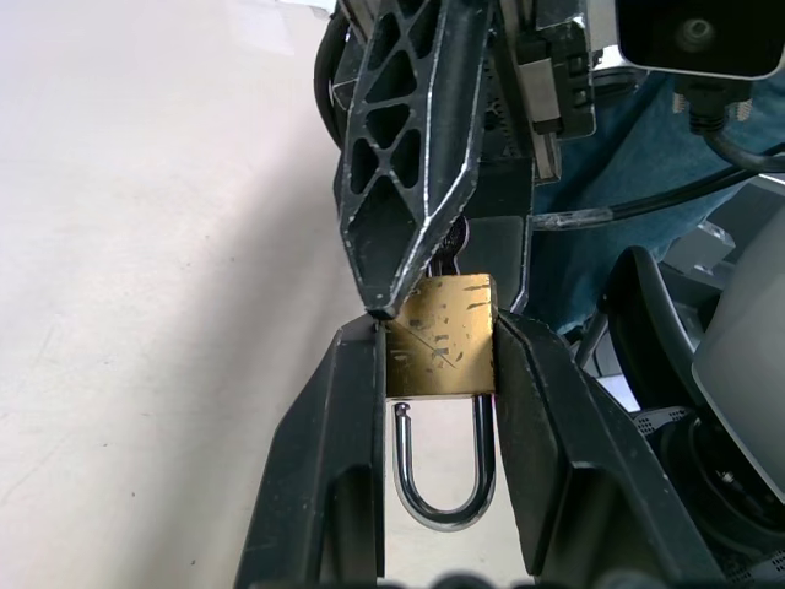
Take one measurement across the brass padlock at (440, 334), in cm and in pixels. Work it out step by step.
True size ≈ 2.2 cm
Opposite edges: (439, 275), (442, 395)
Size in the image = √((442 − 439)² + (395 − 275)²) = 120 px
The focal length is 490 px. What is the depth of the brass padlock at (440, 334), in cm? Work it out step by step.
Distance = focal length × true size / size in the image = 490 × 2.2 / 120 = 9.0 cm
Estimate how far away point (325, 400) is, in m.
0.070
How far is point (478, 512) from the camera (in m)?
0.095
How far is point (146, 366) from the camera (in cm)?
21.5
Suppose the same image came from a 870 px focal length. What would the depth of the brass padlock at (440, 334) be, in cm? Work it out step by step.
Distance = focal length × true size / size in the image = 870 × 2.2 / 120 = 16.0 cm
